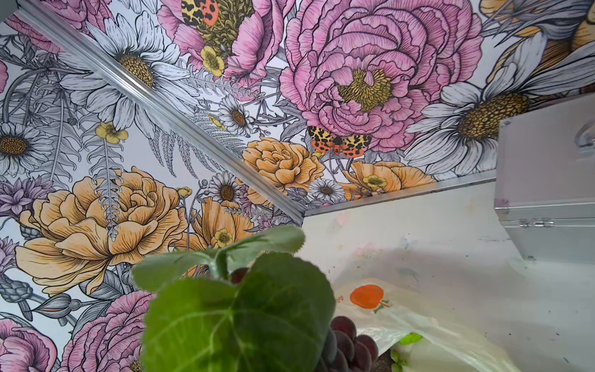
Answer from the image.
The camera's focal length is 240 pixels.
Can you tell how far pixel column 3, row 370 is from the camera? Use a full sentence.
From the look of it, pixel column 3, row 370 is 38.9 cm from the camera.
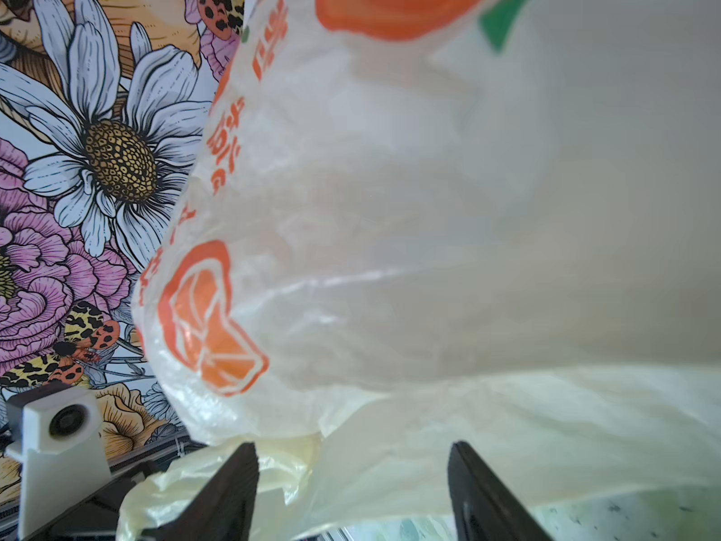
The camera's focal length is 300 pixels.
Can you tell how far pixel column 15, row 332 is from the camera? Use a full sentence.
From the look of it, pixel column 15, row 332 is 40.9 cm from the camera.
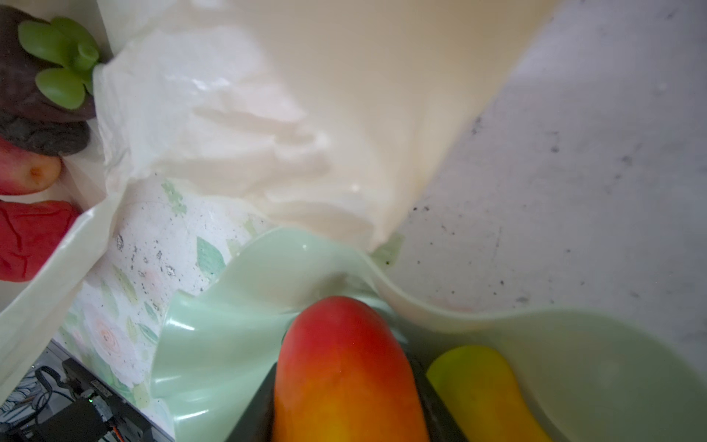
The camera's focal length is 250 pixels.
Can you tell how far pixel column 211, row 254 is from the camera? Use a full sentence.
From the look of it, pixel column 211, row 254 is 18.0 cm from the camera.
